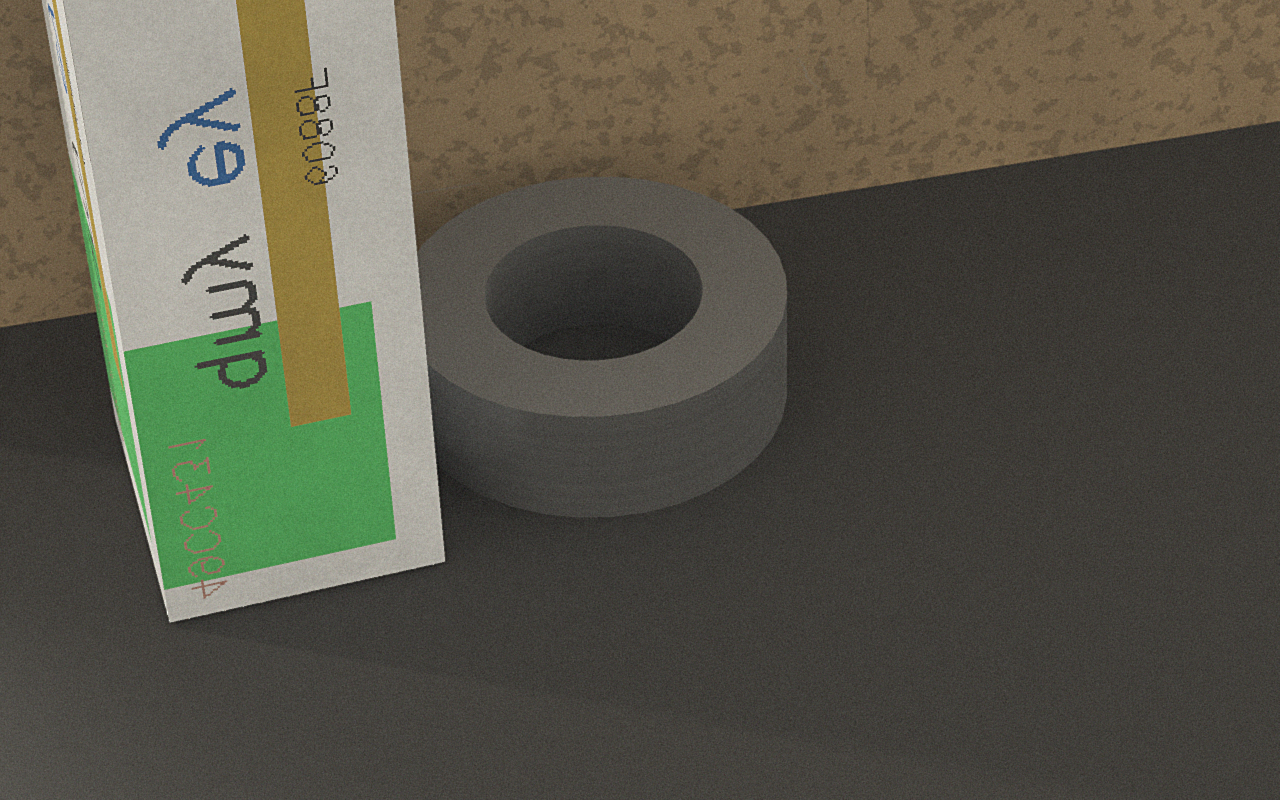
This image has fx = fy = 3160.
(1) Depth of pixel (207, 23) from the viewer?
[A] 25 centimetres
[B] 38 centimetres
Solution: B
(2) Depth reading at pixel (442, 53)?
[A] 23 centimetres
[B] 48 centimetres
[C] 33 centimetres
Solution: B
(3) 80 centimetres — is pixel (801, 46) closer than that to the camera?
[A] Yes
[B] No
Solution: A
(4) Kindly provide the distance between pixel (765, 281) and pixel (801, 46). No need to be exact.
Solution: 5 centimetres
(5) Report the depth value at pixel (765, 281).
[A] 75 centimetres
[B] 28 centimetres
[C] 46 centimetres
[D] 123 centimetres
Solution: C
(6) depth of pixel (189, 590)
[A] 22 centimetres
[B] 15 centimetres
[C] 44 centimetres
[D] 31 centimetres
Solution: C
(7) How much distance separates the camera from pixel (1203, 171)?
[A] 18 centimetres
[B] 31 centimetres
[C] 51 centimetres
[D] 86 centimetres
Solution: C
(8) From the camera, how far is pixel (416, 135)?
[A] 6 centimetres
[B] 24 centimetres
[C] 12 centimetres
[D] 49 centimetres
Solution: D
